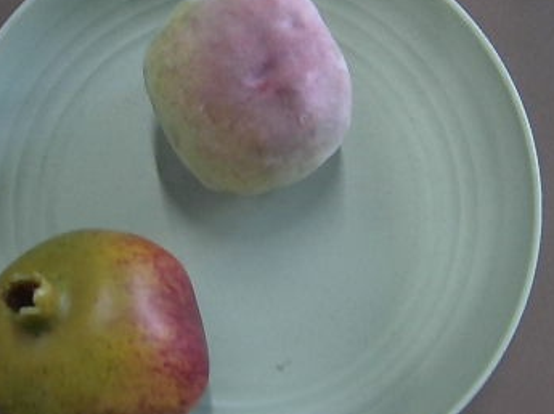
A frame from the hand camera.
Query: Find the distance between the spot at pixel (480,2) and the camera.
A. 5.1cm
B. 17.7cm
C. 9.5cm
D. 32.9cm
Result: D
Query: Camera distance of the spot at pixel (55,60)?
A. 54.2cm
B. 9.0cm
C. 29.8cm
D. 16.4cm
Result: C
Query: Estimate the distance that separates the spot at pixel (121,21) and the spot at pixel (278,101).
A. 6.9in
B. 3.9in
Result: B
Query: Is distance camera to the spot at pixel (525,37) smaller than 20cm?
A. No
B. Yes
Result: A
